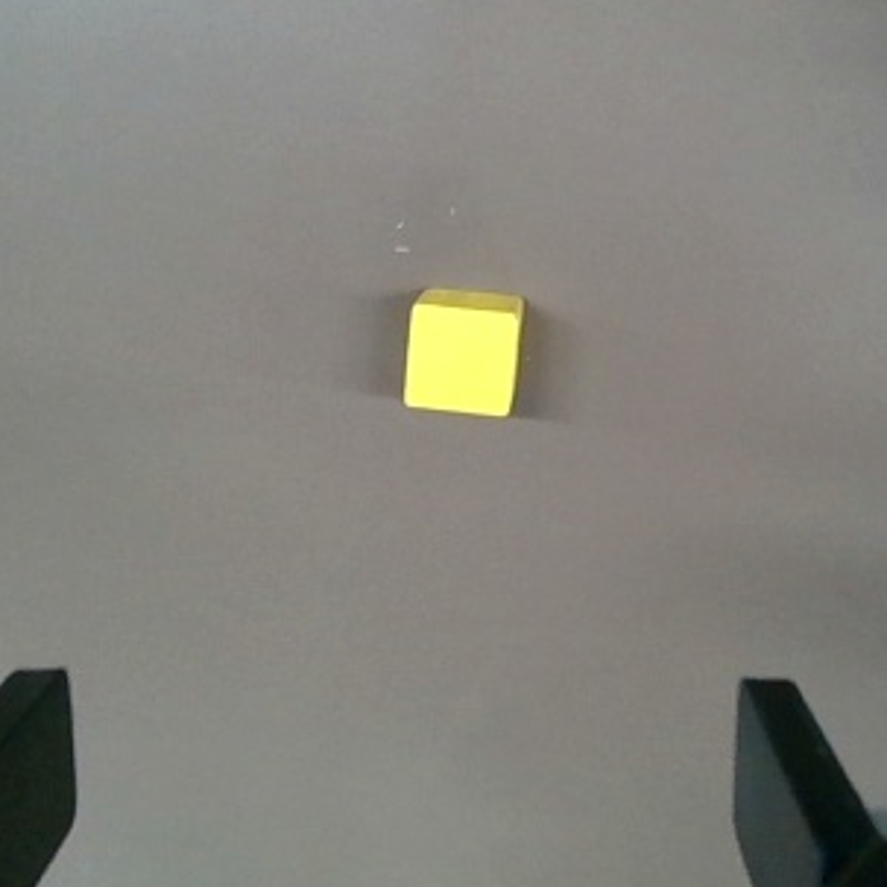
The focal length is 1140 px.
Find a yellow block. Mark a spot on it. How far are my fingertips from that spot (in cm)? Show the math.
Where the fingertips would meet: at (415, 706), depth ≈ 16.4 cm
Yellow block: at (466, 332), depth ≈ 51.6 cm
Ahead = object depth - fingertip depth = 51.6 - 16.4 = 35.2 cm
Right of the fingertips ≈ 0.0 cm
Down from the fingertips ≈ -4.3 cm
Total distance = √(ahead² + right² + down²) = √(35.2² + 0.0² + (-4.3)²) = 35.5 cm
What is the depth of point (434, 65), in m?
0.554
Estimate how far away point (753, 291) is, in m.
0.560
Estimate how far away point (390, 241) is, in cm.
57.1
